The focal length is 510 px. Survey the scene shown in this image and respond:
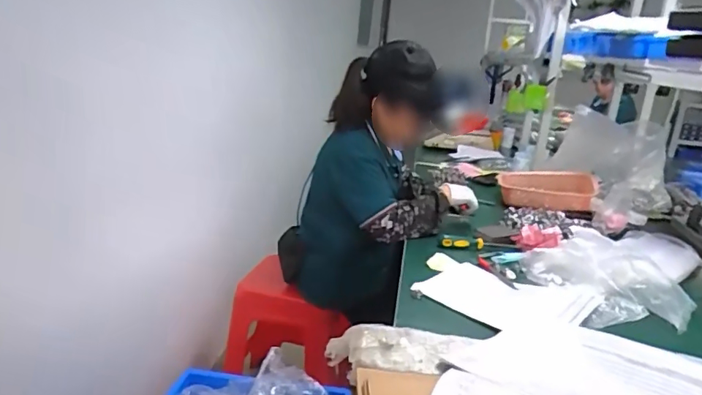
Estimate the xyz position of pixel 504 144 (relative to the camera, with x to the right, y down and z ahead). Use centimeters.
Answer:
(73.9, -25.5, 242.7)

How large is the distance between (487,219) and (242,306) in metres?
0.786

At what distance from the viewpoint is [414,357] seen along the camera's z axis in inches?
27.89

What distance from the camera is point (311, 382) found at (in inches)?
46.57

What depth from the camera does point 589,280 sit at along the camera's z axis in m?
0.986

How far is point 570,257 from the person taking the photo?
3.495 feet

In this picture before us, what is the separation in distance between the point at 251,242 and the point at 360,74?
49.8cm

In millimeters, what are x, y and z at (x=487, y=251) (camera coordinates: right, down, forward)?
(317, 127, 1176)

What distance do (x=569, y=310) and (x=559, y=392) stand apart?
0.307 m

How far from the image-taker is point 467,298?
96.0 cm

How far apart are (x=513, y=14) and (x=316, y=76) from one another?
186.2 centimetres

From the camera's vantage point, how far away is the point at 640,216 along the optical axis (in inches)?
54.35

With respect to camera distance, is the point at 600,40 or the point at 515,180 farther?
the point at 515,180

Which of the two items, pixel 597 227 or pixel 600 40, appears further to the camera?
pixel 597 227

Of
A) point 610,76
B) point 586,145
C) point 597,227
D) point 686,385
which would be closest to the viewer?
point 686,385

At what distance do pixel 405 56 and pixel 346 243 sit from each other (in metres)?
0.503

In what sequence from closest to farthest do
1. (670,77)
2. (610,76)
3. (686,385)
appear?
(686,385) → (670,77) → (610,76)

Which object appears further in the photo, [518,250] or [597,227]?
[597,227]

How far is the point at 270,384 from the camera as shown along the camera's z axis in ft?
3.462

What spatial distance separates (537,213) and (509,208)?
0.085 meters

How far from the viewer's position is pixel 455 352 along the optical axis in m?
0.726

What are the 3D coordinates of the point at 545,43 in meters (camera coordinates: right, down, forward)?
(0.649, -0.513, 1.683)

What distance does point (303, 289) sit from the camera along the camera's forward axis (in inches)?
58.50
